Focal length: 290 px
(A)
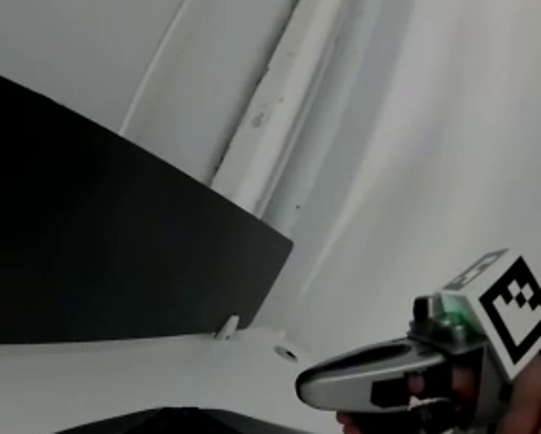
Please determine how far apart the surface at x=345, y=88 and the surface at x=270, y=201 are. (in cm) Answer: 36.6 cm
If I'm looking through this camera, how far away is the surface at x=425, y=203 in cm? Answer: 91.0 cm
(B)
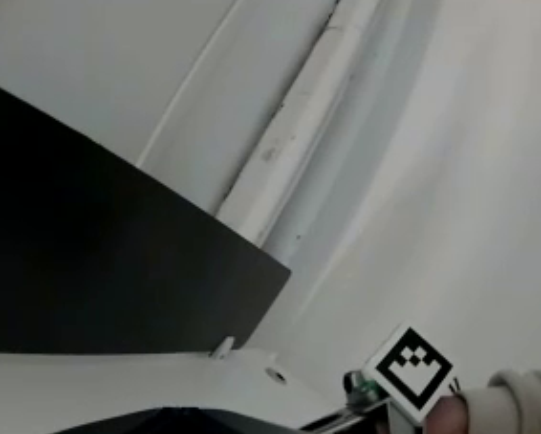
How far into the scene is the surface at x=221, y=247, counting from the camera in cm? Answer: 44.3 cm
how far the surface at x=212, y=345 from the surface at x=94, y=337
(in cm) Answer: 31.2 cm
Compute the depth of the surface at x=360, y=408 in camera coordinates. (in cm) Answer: 23.8 cm
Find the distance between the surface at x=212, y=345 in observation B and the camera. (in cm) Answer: 56.3 cm
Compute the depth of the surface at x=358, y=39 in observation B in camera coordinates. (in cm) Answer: 66.3 cm
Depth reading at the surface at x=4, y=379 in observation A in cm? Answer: 16.9 cm
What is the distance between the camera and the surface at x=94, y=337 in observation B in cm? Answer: 29.6 cm
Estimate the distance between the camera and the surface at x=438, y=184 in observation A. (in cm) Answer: 91.2 cm
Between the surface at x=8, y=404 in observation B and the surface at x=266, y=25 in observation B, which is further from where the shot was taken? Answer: the surface at x=266, y=25 in observation B
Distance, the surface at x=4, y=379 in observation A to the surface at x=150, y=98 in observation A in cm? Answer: 43.0 cm
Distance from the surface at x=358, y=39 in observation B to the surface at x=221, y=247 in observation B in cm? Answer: 58.5 cm
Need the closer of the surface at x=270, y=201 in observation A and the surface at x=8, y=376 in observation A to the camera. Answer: the surface at x=8, y=376 in observation A
